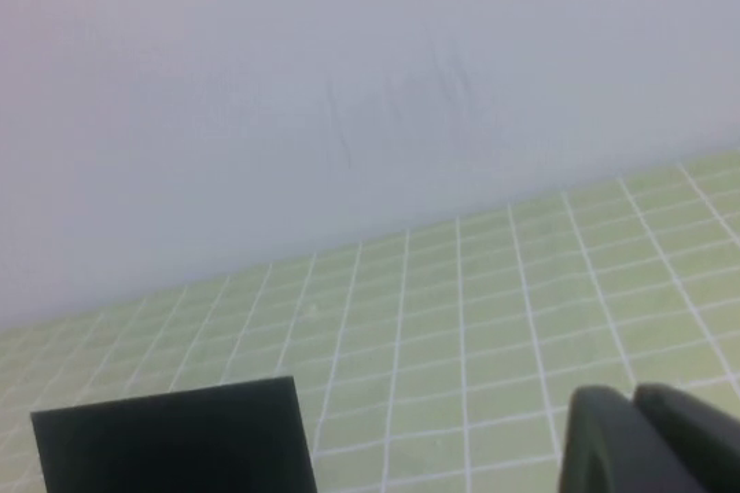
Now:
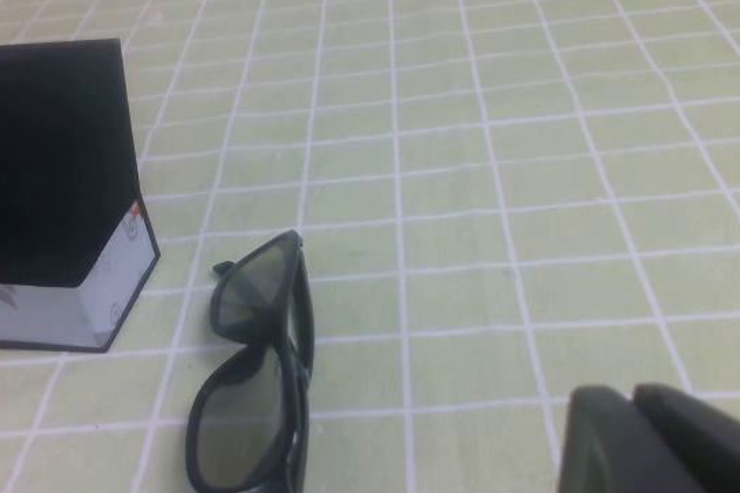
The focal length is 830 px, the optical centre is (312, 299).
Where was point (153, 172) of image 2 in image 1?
[324, 467]
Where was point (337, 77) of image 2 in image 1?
[482, 355]
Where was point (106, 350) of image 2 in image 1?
out of view
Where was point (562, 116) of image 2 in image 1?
[713, 380]
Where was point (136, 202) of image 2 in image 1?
out of view
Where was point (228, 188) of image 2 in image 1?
[396, 481]
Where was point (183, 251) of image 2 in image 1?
out of view
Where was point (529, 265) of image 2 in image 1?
out of view
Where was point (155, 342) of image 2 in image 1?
out of view
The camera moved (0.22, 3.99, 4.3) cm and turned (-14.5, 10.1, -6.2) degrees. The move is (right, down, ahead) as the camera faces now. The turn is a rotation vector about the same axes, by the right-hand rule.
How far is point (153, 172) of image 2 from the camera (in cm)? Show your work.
In image 1: (324, 467)
Lens distortion: small
Without the rotation = (324, 467) rotated by (14.5, -10.1, 6.2) degrees = (170, 248)
Disparity in y = 248 − 172 = 76 px
Pixels from centre = 248 − 299 = -51 px
Depth = (focal length × move down − pixels from centre × move ahead) ÷ disparity = (830 × 3.99 − (-51) × 4.3) ÷ 76 = (3311.7 − (-219.3)) ÷ 76 = 3531 ÷ 76 = 46.5 cm
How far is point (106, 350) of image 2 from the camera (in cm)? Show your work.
In image 1: out of view, so can't triangulate
Estimated depth ≈ 35.5 cm
